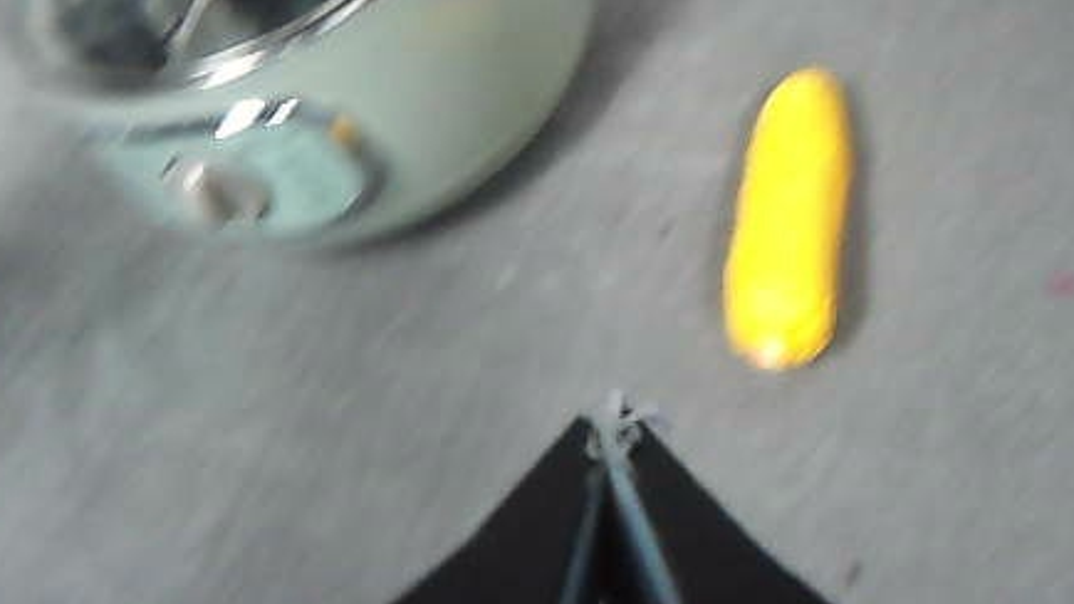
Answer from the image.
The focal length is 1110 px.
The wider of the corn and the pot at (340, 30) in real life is the pot.
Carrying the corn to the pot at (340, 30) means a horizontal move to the left in the frame.
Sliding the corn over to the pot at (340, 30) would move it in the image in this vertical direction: up.
